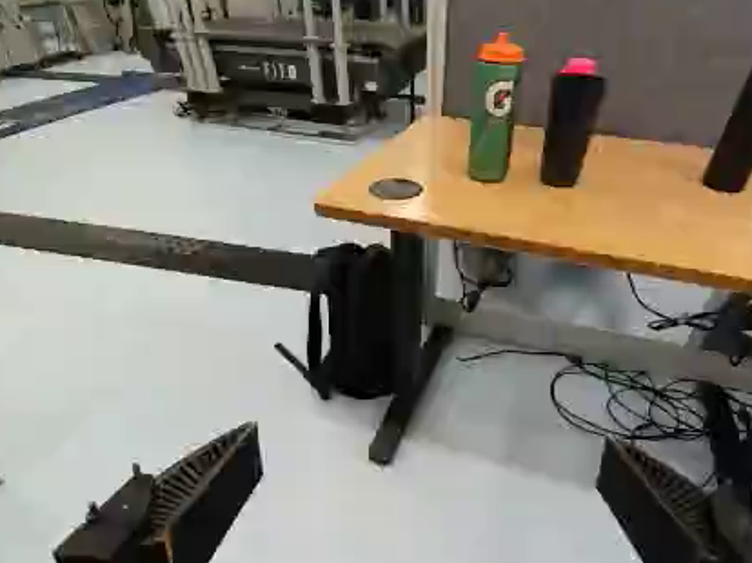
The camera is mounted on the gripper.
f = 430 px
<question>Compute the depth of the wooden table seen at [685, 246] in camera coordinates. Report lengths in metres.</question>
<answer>0.624m</answer>
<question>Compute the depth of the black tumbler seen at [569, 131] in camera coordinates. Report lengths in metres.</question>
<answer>0.712m</answer>
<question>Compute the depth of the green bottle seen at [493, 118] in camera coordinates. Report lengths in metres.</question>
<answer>0.713m</answer>
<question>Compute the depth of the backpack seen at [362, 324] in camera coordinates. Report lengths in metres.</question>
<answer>1.192m</answer>
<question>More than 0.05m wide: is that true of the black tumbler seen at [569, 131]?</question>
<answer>yes</answer>
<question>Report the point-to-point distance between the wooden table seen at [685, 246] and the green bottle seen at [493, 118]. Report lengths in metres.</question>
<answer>0.364m</answer>
